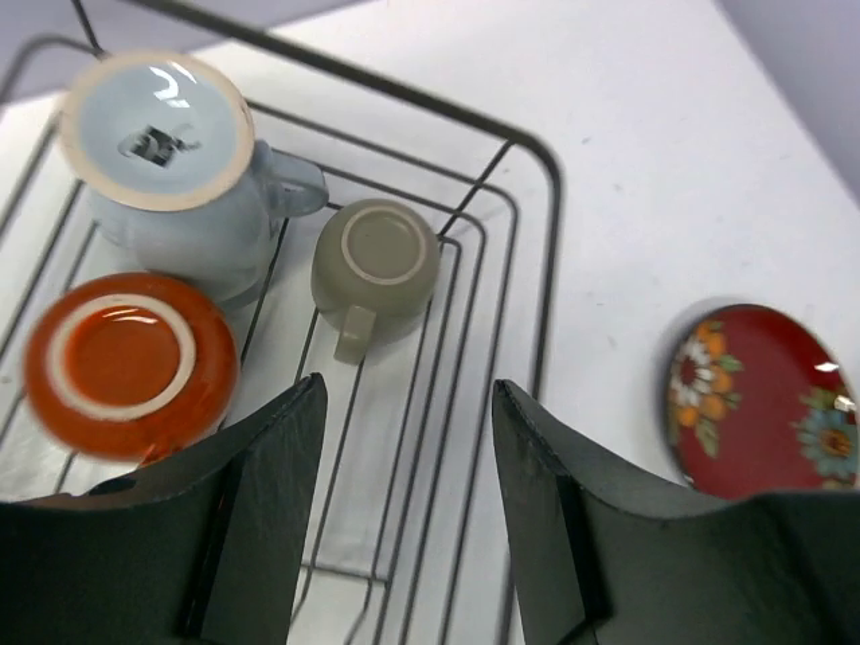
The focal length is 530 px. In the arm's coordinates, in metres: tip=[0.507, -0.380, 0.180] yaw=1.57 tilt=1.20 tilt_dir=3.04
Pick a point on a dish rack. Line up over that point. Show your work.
Dish rack: at (407, 543)
Going straight down, the gripper lands at: (344, 438)
Offset right in the image ≈ 0.039 m
Offset up in the image ≈ -0.056 m
Image right, in the arm's axes = (cos(yaw), sin(yaw)) = (cos(1.57), sin(1.57)) = (0.001, 1.000)
Image up, in the arm's axes = (-sin(yaw), cos(yaw)) = (-1.000, 0.001)
Move = offset right × image right + offset up × image up = 0.039 × (0.001, 1.000) + (-0.056) × (-1.000, 0.001) = (0.056, 0.039) m
Goal = tip + move = (0.507, -0.380) + (0.056, 0.039) = (0.563, -0.341) m
Distance to move = √(0.056² + 0.039²) = 0.068 m
Lined up before moving (within 0.02 m)? 0.068 ≥ 0.02, so no
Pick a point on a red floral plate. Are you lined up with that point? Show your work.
Red floral plate: at (759, 402)
Going straight down, the gripper lands at: (344, 438)
Offset right in the image ≈ 0.287 m
Offset up in the image ≈ 0.034 m
Image right, in the arm's axes = (cos(yaw), sin(yaw)) = (cos(1.57), sin(1.57)) = (0.001, 1.000)
Image up, in the arm's axes = (-sin(yaw), cos(yaw)) = (-1.000, 0.001)
Move = offset right × image right + offset up × image up = 0.287 × (0.001, 1.000) + 0.034 × (-1.000, 0.001) = (-0.034, 0.287) m
Goal = tip + move = (0.507, -0.380) + (-0.034, 0.287) = (0.473, -0.093) m
Distance to move = √((-0.034)² + 0.287²) = 0.289 m
Lined up (within 0.02 m)? 0.289 ≥ 0.02, so no
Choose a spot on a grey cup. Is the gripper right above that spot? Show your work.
Grey cup: at (374, 272)
Going straight down, the gripper lands at: (344, 438)
Offset right in the image ≈ 0.001 m
Offset up in the image ≈ 0.068 m
Image right, in the arm's axes = (cos(yaw), sin(yaw)) = (cos(1.57), sin(1.57)) = (0.001, 1.000)
Image up, in the arm's axes = (-sin(yaw), cos(yaw)) = (-1.000, 0.001)
Move = offset right × image right + offset up × image up = 0.001 × (0.001, 1.000) + 0.068 × (-1.000, 0.001) = (-0.068, 0.001) m
Goal = tip + move = (0.507, -0.380) + (-0.068, 0.001) = (0.439, -0.379) m
Distance to move = √((-0.068)² + 0.001²) = 0.068 m
Lined up (within 0.02 m)? 0.068 ≥ 0.02, so no
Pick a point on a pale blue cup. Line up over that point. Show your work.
Pale blue cup: at (192, 195)
Going straight down, the gripper lands at: (344, 438)
Offset right in the image ≈ -0.073 m
Offset up in the image ≈ 0.074 m
Image right, in the arm's axes = (cos(yaw), sin(yaw)) = (cos(1.57), sin(1.57)) = (0.001, 1.000)
Image up, in the arm's axes = (-sin(yaw), cos(yaw)) = (-1.000, 0.001)
Move = offset right × image right + offset up × image up = -0.073 × (0.001, 1.000) + 0.074 × (-1.000, 0.001) = (-0.074, -0.073) m
Goal = tip + move = (0.507, -0.380) + (-0.074, -0.073) = (0.433, -0.453) m
Distance to move = √((-0.074)² + (-0.073)²) = 0.104 m
Lined up before moving (within 0.02 m)? 0.104 ≥ 0.02, so no
